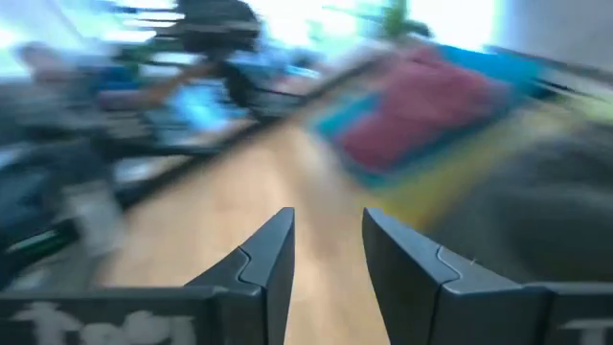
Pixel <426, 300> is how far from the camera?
2.5 inches.
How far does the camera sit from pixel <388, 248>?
3.2 inches.
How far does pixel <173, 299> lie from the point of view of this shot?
1.3 inches.
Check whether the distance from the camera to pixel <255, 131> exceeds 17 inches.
Yes.
